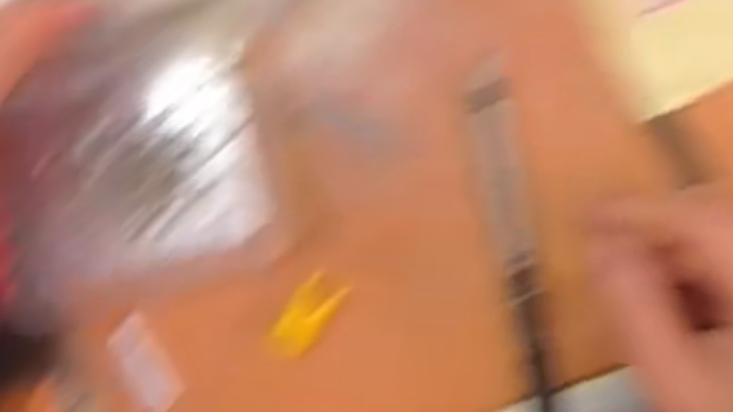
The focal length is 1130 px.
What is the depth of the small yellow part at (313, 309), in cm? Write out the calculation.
Edges: (331, 280), (281, 353)
Real size ≈ 3.3 cm
Apparent size = √((331 − 281)² + (353 − 280)²) = 88 px
Depth = focal length × real size / apparent size = 1130 × 3.3 / 88 = 42.4 cm
